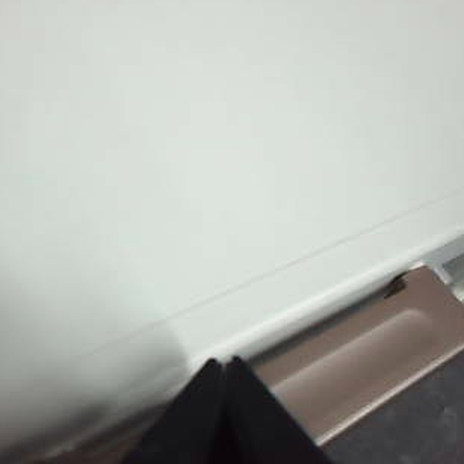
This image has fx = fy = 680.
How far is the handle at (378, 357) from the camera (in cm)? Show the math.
True size ≈ 2.4 cm
Edges: (348, 313), (400, 390)
Apparent size = √((400 − 348)² + (390 − 313)²) = 93 px
Distance = focal length × true size / apparent size = 680 × 2.4 / 93 = 17.5 cm
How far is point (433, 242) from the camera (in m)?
0.204
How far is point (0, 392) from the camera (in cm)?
13.8
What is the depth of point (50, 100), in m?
0.191
